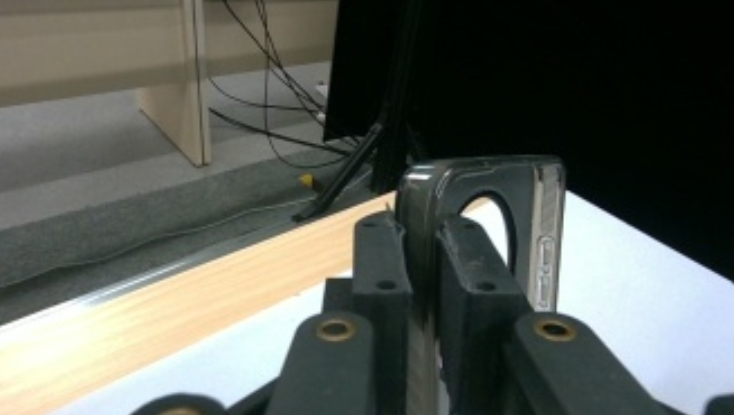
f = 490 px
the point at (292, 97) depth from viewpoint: 2308 millimetres.
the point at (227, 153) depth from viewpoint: 1875 millimetres.
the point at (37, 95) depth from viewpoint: 1371 millimetres.
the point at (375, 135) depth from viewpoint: 1594 millimetres.
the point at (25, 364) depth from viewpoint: 364 millimetres.
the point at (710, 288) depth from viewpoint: 504 millimetres.
